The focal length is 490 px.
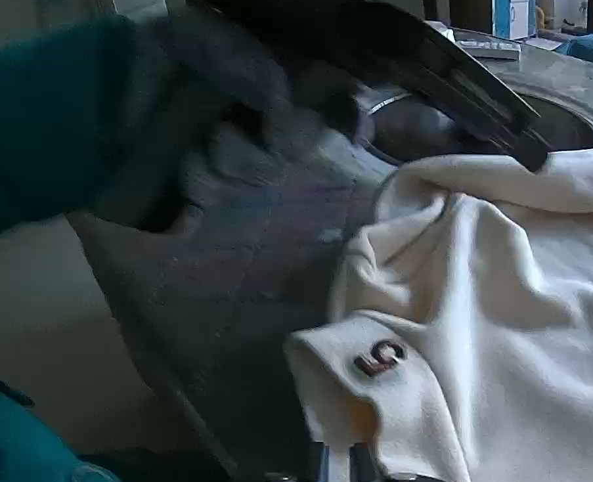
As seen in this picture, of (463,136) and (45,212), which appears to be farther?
(463,136)

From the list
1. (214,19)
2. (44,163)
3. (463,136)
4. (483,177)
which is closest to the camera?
(214,19)

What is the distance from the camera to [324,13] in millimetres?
165

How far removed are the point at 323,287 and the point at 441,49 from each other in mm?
159

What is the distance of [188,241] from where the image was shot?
352mm

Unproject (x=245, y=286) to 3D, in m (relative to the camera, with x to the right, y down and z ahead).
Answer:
(-0.031, 0.027, 0.295)

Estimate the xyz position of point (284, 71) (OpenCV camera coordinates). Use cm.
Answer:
(-0.6, -6.6, 18.2)

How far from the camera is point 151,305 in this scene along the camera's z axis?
0.985 ft

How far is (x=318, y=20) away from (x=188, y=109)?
0.064m

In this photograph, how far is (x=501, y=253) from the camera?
24.0 cm

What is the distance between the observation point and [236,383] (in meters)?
0.235

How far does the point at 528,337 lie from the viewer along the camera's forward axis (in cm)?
20.5

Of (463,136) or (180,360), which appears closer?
(180,360)

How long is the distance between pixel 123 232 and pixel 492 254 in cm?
28.2

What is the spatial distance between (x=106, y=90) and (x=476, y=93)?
0.158m

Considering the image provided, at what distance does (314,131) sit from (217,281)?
136 mm

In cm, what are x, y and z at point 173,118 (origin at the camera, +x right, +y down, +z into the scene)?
(-5.1, -5.3, 19.8)

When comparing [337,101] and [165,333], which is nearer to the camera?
[337,101]

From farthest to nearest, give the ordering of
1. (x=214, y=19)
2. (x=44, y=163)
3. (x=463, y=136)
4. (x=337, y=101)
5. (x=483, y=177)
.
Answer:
(x=463, y=136), (x=483, y=177), (x=44, y=163), (x=337, y=101), (x=214, y=19)

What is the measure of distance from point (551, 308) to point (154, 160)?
0.195 metres

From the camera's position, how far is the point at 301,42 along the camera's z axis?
0.573ft

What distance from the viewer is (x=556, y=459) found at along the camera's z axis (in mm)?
156

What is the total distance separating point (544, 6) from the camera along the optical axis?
3337 mm
